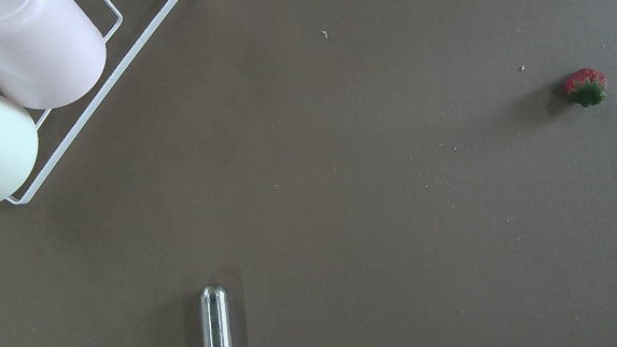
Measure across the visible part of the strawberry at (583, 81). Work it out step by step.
Actual size ≈ 3.3 cm
Endpoints: (583, 68), (583, 107)
Size in the image = 107 - 68 = 39 px
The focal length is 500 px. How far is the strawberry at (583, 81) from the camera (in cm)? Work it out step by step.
Distance = focal length × actual size / size in the image = 500 × 3.3 / 39 = 42.3 cm
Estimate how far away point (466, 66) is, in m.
0.440
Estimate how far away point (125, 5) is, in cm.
43.1
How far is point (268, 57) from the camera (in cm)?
43.2
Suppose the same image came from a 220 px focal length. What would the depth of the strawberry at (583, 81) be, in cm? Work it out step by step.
Distance = focal length × actual size / size in the image = 220 × 3.3 / 39 = 18.6 cm
